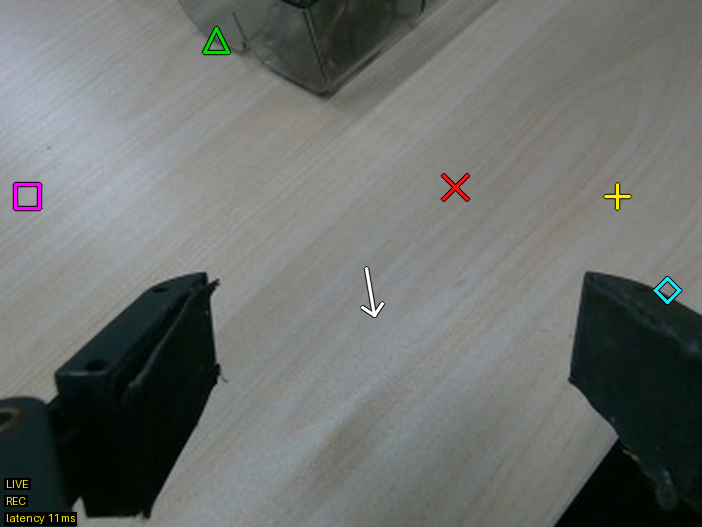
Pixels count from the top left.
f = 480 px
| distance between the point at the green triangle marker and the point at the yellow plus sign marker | 21.3 centimeters |
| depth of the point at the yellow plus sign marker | 15.5 centimeters |
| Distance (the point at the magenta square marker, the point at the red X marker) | 19.3 centimeters |
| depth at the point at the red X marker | 17.1 centimeters |
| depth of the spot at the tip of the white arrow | 15.1 centimeters |
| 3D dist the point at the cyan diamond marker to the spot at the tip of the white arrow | 8.6 centimeters |
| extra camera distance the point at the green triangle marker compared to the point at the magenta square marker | 3.7 centimeters |
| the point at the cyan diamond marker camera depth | 13.6 centimeters |
